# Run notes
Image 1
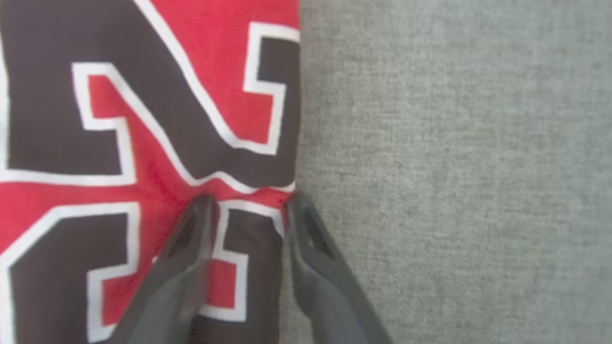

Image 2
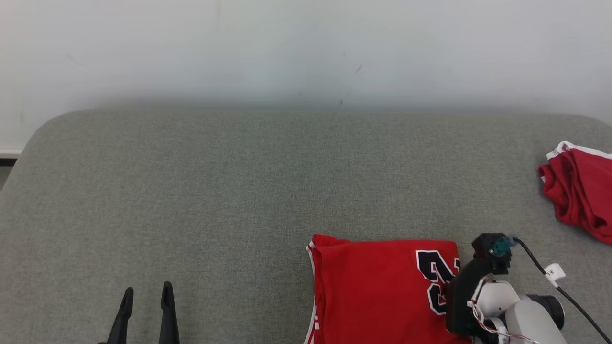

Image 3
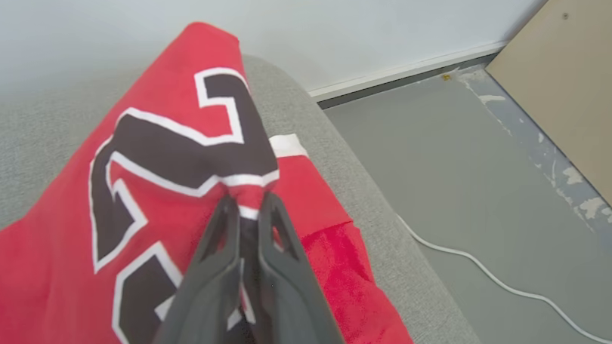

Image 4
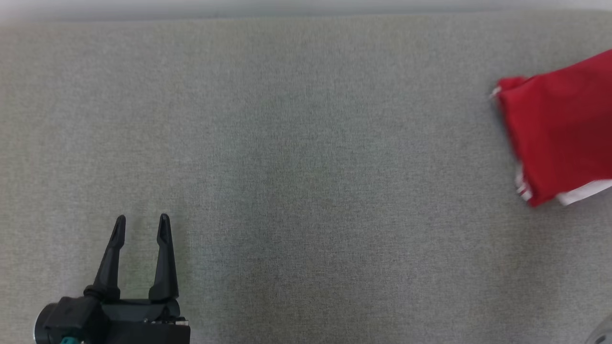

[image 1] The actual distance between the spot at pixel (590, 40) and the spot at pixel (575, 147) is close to 1 inch.
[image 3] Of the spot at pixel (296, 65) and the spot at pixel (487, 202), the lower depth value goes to the spot at pixel (296, 65).
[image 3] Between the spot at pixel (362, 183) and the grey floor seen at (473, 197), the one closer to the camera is the spot at pixel (362, 183).
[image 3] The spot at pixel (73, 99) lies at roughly 11 inches from the camera.
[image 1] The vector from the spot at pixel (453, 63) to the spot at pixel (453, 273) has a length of 2 inches.
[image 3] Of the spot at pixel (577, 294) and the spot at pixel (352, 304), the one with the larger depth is the spot at pixel (577, 294).
